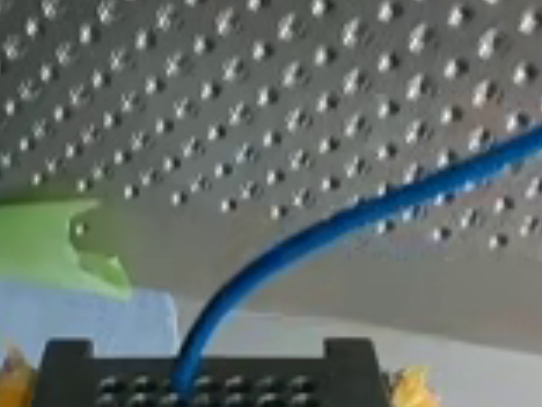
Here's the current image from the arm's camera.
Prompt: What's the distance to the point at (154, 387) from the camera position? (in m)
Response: 0.118 m

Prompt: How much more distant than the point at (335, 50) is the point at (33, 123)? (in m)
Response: 0.062 m

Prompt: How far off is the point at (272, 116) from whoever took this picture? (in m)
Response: 0.363 m

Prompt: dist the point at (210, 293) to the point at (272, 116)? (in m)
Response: 0.117 m

